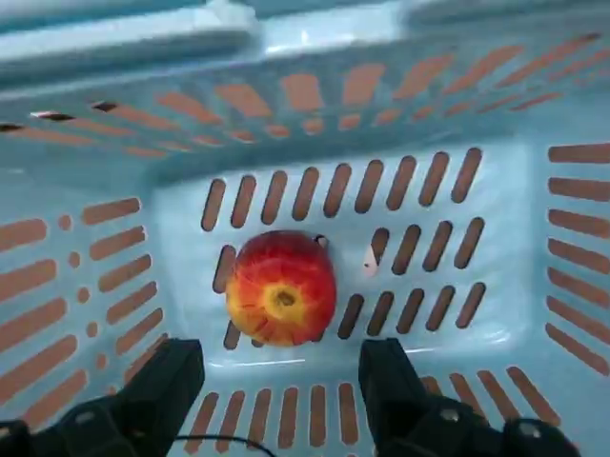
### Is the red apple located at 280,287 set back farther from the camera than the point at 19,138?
yes

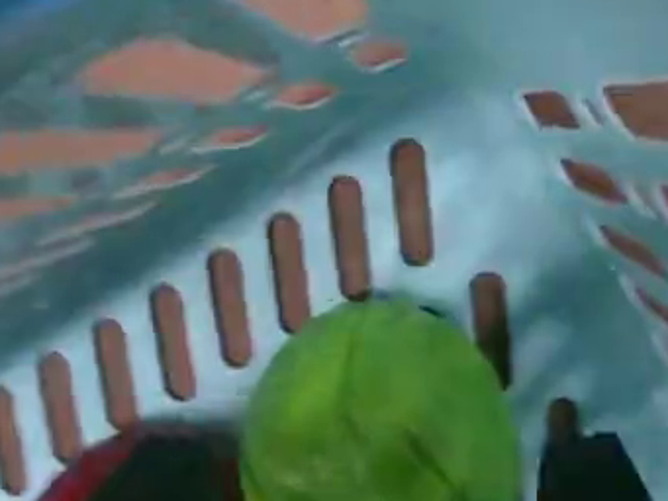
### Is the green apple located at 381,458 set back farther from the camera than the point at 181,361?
no

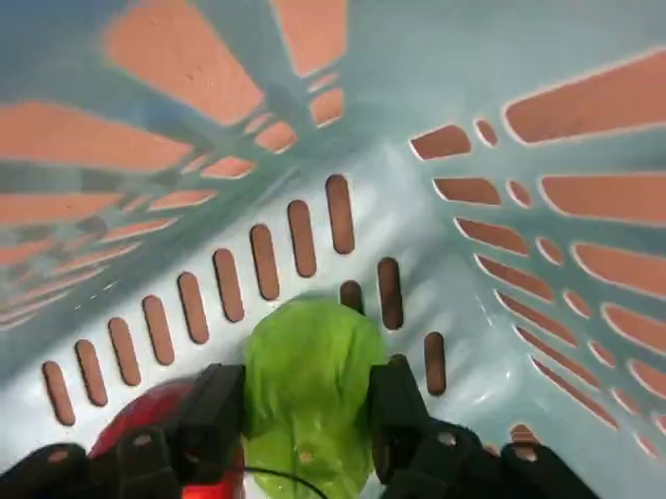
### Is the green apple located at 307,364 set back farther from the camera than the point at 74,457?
yes

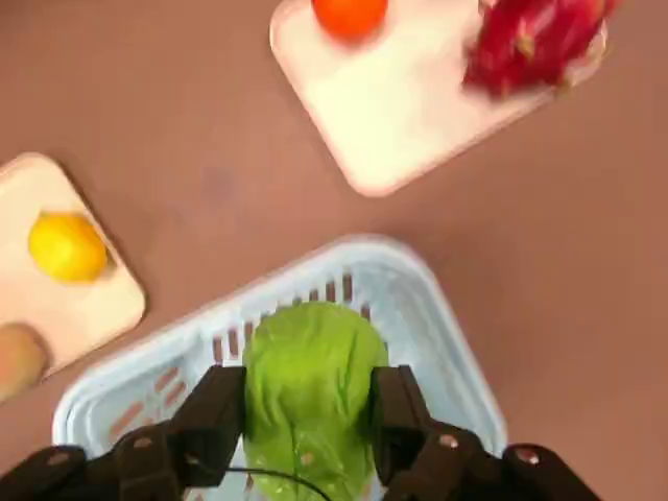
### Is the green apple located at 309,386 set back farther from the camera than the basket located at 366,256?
no

